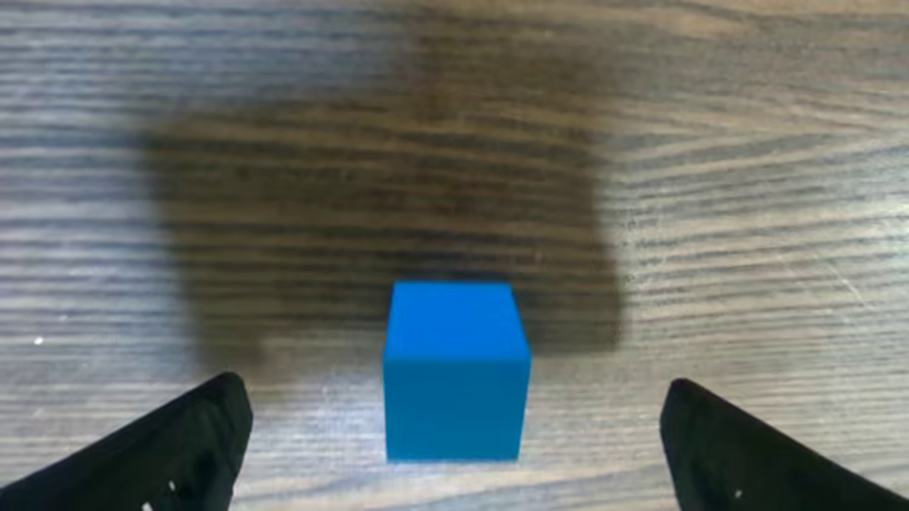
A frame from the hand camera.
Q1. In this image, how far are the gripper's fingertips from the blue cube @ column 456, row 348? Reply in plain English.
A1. The blue cube @ column 456, row 348 lies roughly 23 millimetres from the fingertips.

